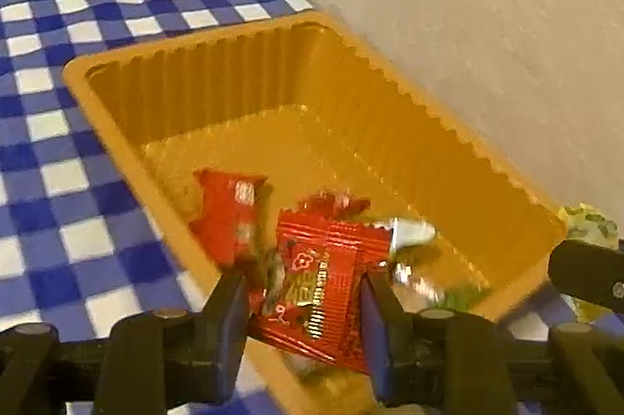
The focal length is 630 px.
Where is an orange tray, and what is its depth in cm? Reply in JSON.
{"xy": [292, 100], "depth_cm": 49.1}
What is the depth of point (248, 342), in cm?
24.9
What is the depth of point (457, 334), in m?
0.094
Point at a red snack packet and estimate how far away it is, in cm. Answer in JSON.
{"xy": [227, 225], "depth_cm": 30.9}
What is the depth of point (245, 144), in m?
0.448
